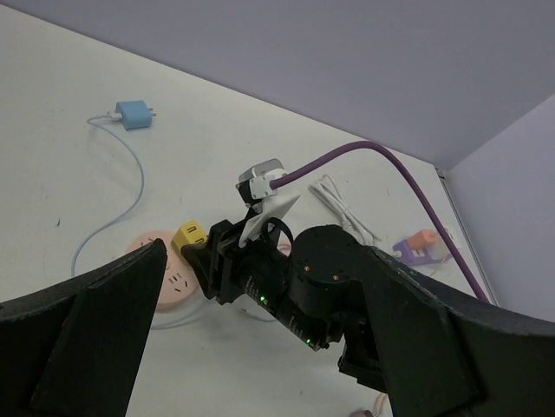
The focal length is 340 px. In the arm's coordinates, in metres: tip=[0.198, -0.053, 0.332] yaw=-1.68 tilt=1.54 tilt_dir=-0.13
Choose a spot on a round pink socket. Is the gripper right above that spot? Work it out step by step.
Round pink socket: at (179, 284)
Going straight down, the gripper lands at: (133, 379)
Error right in the image ≈ 0.025 m
Error up in the image ≈ 0.108 m
Image right, in the arm's axes = (cos(yaw), sin(yaw)) = (cos(-1.68), sin(-1.68)) = (-0.109, -0.994)
Image up, in the arm's axes = (-sin(yaw), cos(yaw)) = (0.994, -0.109)
Move = error right × image right + error up × image up = 0.025 × (-0.109, -0.994) + 0.108 × (0.994, -0.109) = (0.105, -0.037) m
New position = tip + move = (0.198, -0.053) + (0.105, -0.037) = (0.303, -0.090) m
Distance to move = √(0.105² + (-0.037)²) = 0.111 m
Lined up (within 0.02 m)? 0.111 ≥ 0.02, so no
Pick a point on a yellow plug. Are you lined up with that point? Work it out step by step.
Yellow plug: at (189, 234)
Going straight down, the gripper lands at: (133, 379)
Error right in the image ≈ 0.017 m
Error up in the image ≈ 0.157 m
Image right, in the arm's axes = (cos(yaw), sin(yaw)) = (cos(-1.68), sin(-1.68)) = (-0.109, -0.994)
Image up, in the arm's axes = (-sin(yaw), cos(yaw)) = (0.994, -0.109)
Move = error right × image right + error up × image up = 0.017 × (-0.109, -0.994) + 0.157 × (0.994, -0.109) = (0.154, -0.034) m
New position = tip + move = (0.198, -0.053) + (0.154, -0.034) = (0.352, -0.087) m
Distance to move = √(0.154² + (-0.034)²) = 0.158 m
Lined up (within 0.02 m)? 0.158 ≥ 0.02, so no
